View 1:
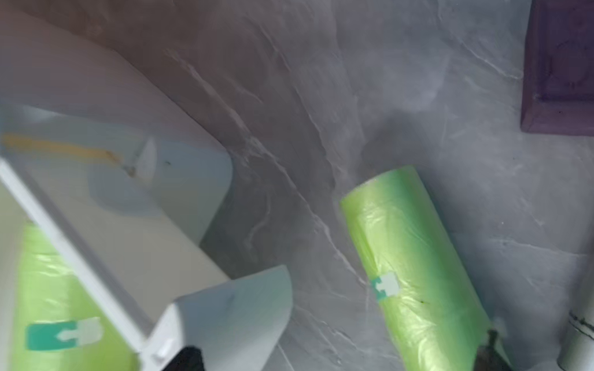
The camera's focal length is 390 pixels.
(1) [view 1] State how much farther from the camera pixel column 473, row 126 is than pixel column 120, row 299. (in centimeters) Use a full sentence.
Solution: The front-to-back separation from pixel column 120, row 299 back to pixel column 473, row 126 is 8.7 centimeters.
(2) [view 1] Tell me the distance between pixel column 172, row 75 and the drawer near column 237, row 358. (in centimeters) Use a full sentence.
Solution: A string stretched from pixel column 172, row 75 to the drawer near column 237, row 358 would measure 25.6 centimeters.
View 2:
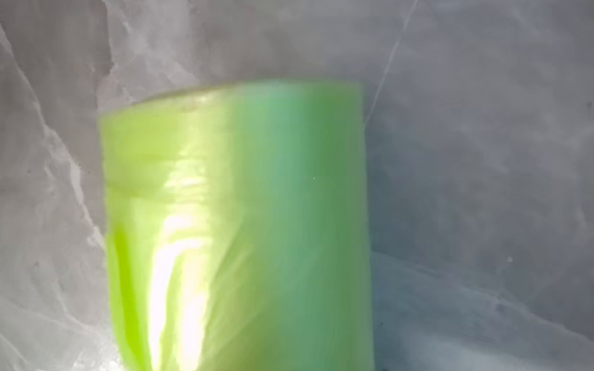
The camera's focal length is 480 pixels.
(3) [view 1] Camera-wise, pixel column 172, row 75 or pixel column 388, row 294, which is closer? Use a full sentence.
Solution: Measured from the camera, the closer of pixel column 172, row 75 and pixel column 388, row 294 is pixel column 388, row 294.
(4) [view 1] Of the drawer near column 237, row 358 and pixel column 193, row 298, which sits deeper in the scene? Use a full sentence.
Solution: Of the drawer near column 237, row 358 and pixel column 193, row 298, the camera is farther from the drawer near column 237, row 358.
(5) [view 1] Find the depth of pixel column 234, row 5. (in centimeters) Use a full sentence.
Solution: The scene depth at pixel column 234, row 5 is 32.5 centimeters.
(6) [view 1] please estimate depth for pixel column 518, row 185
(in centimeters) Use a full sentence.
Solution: The camera sees pixel column 518, row 185 at a depth of 21.8 centimeters.
